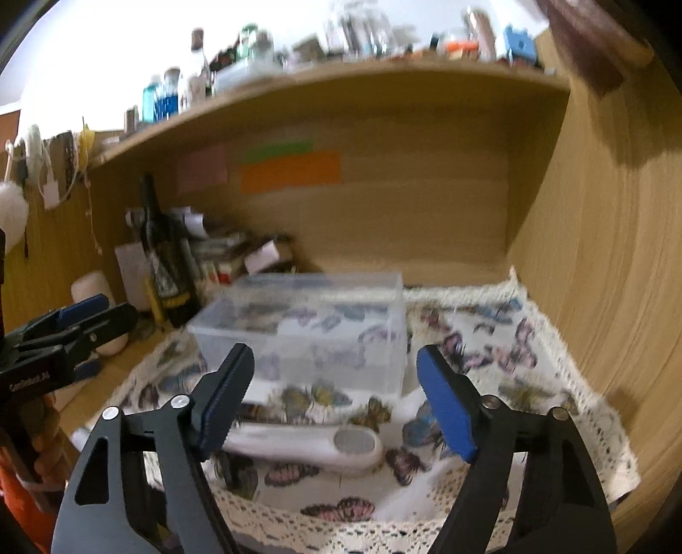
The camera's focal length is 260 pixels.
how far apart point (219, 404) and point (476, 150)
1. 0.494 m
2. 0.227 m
1

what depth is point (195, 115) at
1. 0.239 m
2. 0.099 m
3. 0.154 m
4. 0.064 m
1

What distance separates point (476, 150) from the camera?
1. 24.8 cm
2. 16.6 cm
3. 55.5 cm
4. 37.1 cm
4

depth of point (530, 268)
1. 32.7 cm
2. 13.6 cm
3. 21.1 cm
1

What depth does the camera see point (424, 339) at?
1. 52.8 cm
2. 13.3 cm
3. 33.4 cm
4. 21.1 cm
3

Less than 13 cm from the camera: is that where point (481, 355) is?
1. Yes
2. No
2

